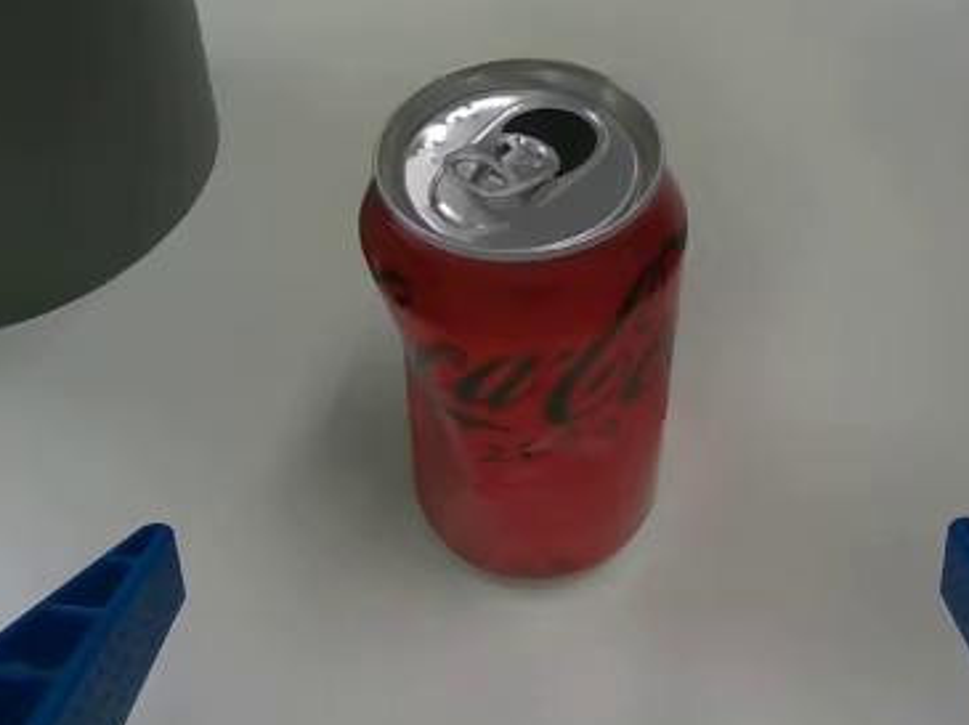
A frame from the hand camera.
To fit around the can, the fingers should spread 2.2 inches.
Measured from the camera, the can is 7.3 inches away.
